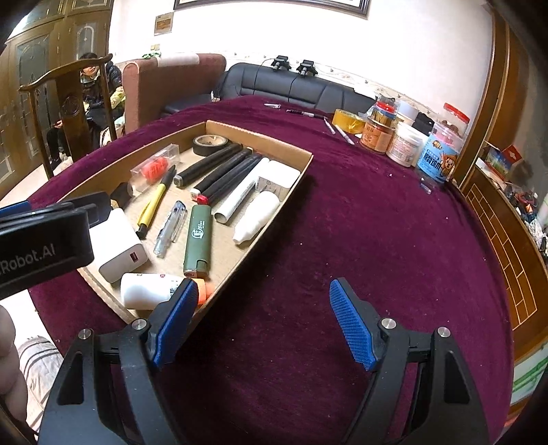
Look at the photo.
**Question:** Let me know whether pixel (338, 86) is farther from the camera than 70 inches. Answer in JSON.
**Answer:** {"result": false}

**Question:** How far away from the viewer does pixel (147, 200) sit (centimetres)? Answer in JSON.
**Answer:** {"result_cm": 21.6}

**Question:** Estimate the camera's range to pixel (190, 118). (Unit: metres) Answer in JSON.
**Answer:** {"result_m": 0.417}

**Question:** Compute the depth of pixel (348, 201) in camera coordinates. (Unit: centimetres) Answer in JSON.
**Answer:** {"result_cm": 28.5}

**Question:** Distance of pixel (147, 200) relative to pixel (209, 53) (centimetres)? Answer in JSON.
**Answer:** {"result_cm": 180.0}

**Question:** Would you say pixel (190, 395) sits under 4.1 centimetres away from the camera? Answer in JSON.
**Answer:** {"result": false}

